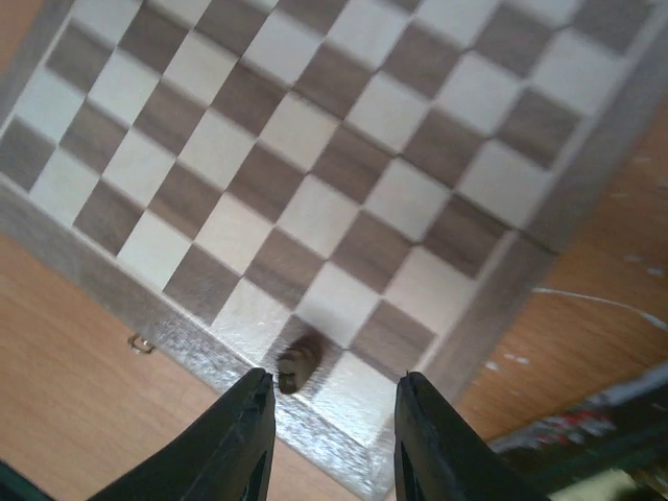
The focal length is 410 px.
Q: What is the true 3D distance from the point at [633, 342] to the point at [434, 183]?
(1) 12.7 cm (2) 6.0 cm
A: 1
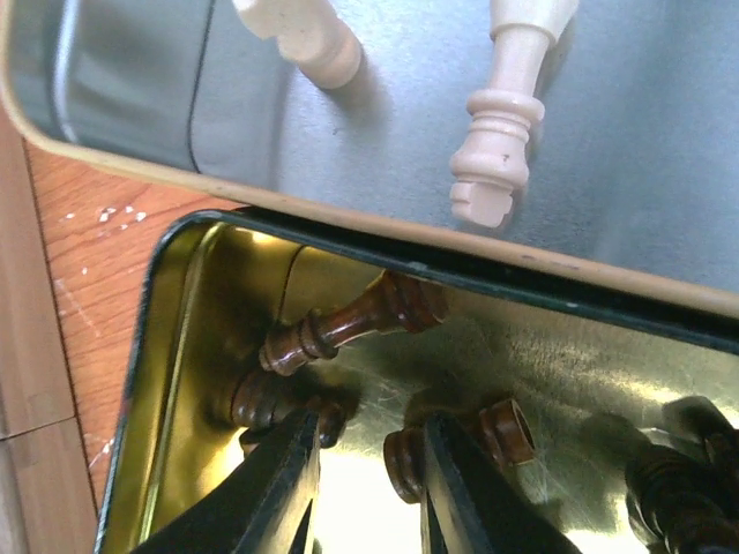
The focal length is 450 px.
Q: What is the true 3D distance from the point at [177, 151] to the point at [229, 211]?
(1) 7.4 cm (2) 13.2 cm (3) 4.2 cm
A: 1
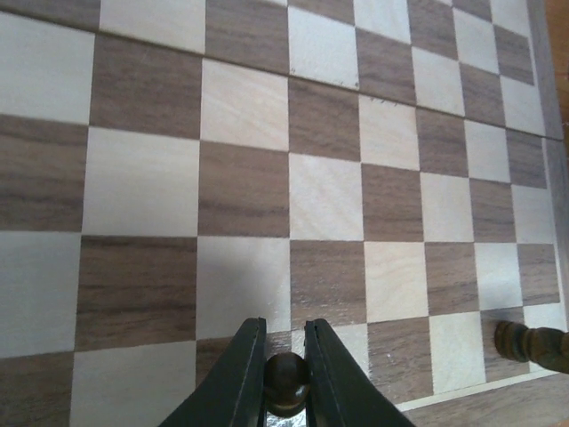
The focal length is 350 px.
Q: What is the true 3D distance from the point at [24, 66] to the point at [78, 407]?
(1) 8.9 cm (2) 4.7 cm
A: 1
